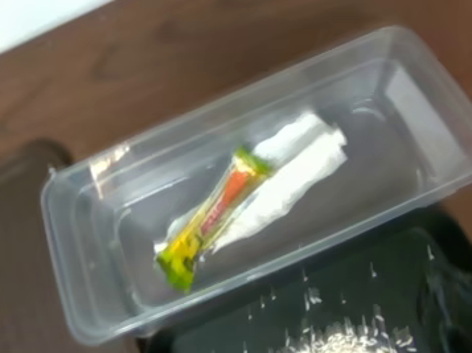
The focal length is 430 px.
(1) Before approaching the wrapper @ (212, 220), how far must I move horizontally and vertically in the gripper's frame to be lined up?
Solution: right: 0.3 inches and down: 5.9 inches
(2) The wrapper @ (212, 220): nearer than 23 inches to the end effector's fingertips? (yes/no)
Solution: yes
